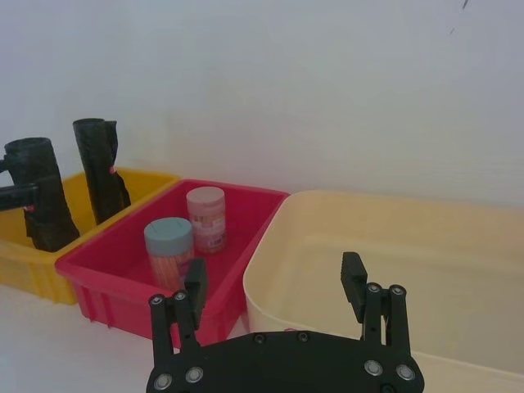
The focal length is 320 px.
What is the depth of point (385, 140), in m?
0.443
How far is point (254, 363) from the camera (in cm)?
10.6
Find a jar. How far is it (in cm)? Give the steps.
Position in the image: (206, 201)
Edges: (205, 186), (207, 252)
Size in the image = sqrt((207 - 205)**2 + (252 - 186)**2) = 66 px
Real size ~ 8.6 cm
Depth = focal length * real size / size in the image = 320 * 8.6 / 66 = 41.7 cm
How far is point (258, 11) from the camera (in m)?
0.430
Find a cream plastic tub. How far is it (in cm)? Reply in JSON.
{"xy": [455, 254], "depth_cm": 40.9}
